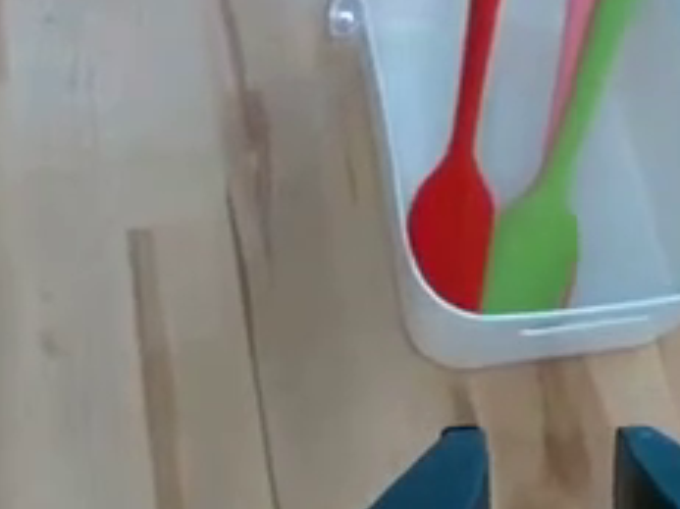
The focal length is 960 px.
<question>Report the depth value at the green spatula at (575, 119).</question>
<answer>Maybe 40.3 centimeters.</answer>
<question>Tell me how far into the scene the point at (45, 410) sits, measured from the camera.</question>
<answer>Depth: 39.2 centimeters.</answer>
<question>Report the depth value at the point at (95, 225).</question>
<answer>Roughly 42.8 centimeters from the viewpoint.</answer>
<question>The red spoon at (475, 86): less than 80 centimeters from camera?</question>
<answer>yes</answer>
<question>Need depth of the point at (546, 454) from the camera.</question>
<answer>The point at (546, 454) sits about 39.0 centimeters away.</answer>
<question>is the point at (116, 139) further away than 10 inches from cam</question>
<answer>yes</answer>
